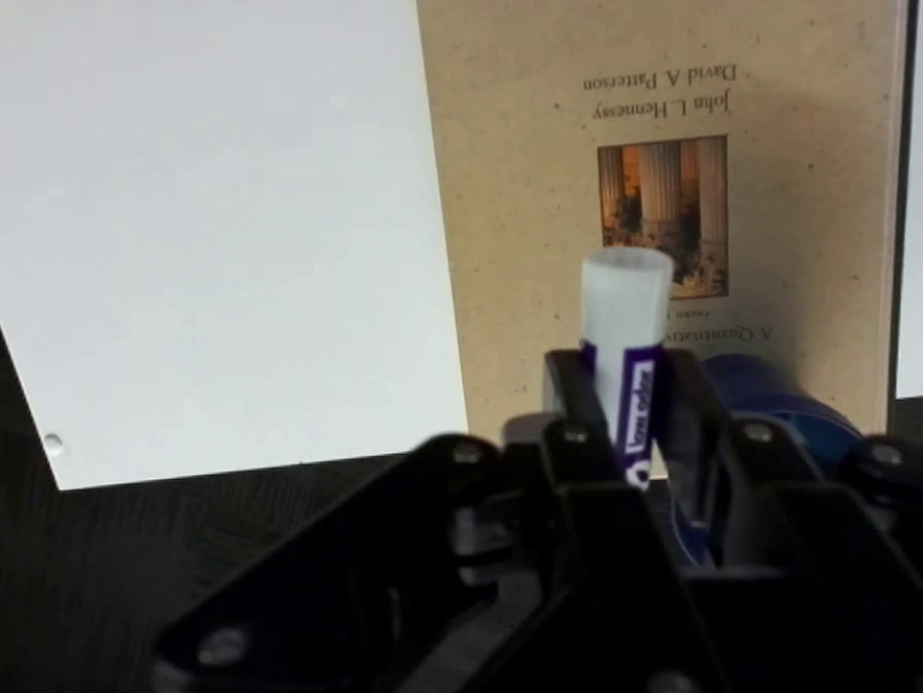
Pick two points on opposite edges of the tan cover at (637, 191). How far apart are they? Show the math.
Real size ≈ 18.7 cm
Edge pixels: (441, 191), (895, 191)
Size in pixels = 895 - 441 = 454 px
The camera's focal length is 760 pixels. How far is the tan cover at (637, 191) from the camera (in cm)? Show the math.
Distance from the camera = focal length × real size / size in pixels = 760 × 18.7 / 454 = 31.3 cm
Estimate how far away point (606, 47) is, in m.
0.31
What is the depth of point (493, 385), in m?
0.35
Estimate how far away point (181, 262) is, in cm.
45.1
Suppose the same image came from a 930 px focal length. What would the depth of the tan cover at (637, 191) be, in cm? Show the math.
Distance from the camera = focal length × real size / size in pixels = 930 × 18.7 / 454 = 38.3 cm
